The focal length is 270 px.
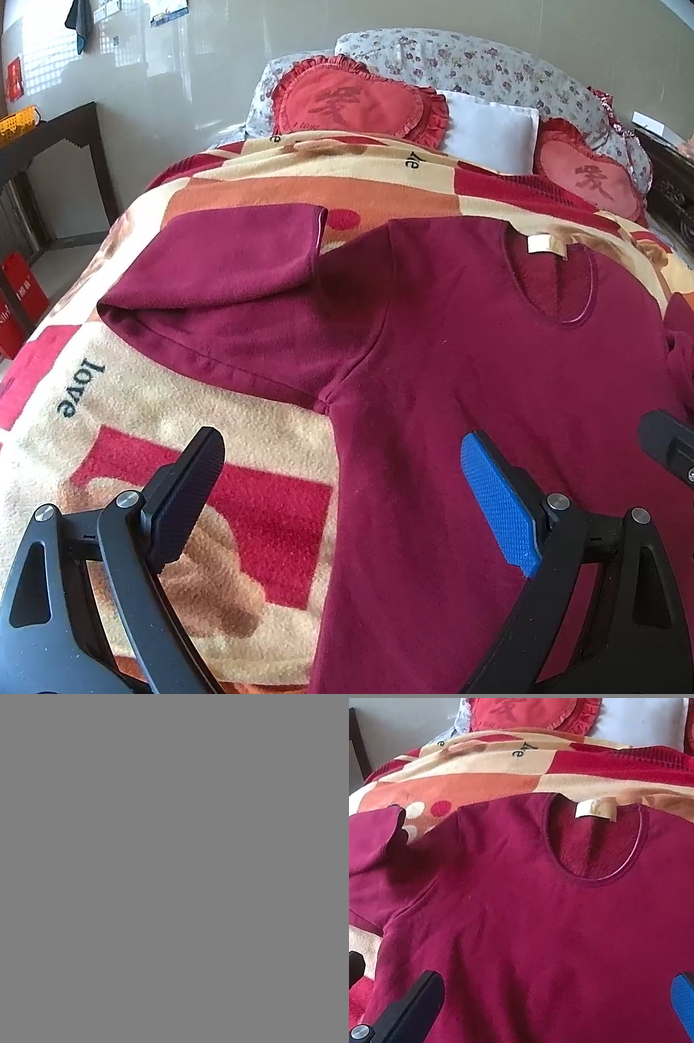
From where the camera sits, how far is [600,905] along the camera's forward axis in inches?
8.90

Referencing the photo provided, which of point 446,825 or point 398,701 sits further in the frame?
point 398,701

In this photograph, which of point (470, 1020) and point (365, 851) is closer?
point (470, 1020)

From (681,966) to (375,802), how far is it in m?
0.51

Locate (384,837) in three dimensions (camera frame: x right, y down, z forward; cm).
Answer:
(-16.4, -4.2, 29.5)

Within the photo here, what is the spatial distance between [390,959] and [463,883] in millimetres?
109

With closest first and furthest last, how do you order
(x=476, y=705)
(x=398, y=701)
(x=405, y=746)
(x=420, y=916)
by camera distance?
(x=420, y=916) → (x=476, y=705) → (x=398, y=701) → (x=405, y=746)

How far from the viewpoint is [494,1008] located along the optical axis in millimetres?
191

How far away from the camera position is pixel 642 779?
0.34 meters

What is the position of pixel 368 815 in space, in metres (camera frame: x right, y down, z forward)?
(-0.217, -0.081, 0.334)

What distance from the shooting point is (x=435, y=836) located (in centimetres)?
33.2

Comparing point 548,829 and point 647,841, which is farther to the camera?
point 548,829

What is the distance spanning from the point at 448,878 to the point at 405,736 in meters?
1.51

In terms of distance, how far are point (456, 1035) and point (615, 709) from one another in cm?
80.5

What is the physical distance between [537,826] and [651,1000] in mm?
209

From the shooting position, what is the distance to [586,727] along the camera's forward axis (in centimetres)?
65.4

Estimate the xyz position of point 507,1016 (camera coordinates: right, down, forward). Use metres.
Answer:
(-0.013, 0.111, 0.186)

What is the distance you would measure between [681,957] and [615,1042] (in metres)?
0.09

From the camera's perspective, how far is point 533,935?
22.5 centimetres

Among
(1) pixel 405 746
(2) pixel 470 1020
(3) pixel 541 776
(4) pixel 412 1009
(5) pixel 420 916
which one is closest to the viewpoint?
(4) pixel 412 1009

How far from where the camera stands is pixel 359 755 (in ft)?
4.87

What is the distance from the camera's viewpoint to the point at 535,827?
29.5 cm

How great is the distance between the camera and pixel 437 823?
1.169 feet
